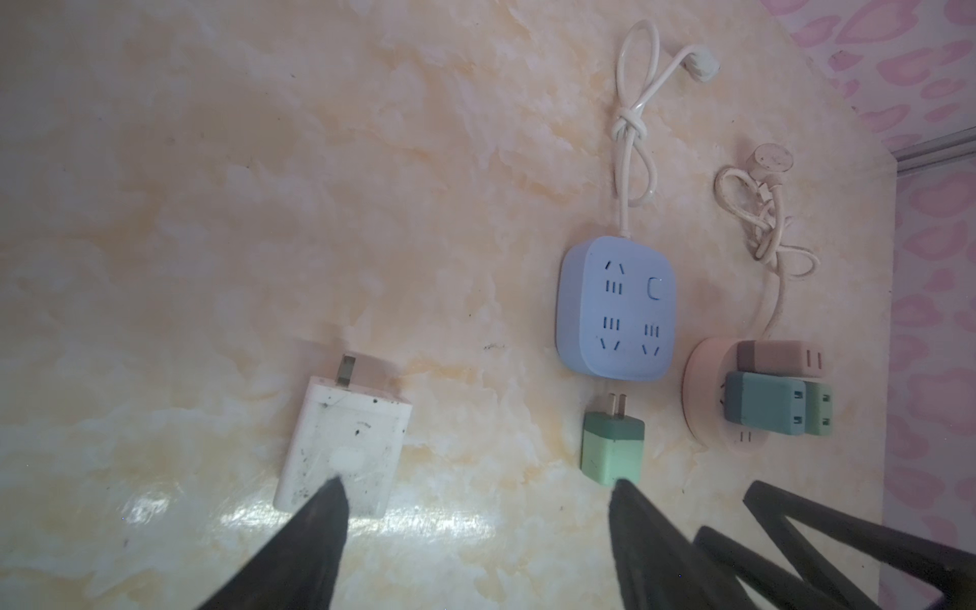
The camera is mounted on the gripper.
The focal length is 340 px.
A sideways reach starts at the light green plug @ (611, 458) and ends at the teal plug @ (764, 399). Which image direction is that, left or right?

right

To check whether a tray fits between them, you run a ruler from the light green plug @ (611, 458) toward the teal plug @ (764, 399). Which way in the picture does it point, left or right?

right

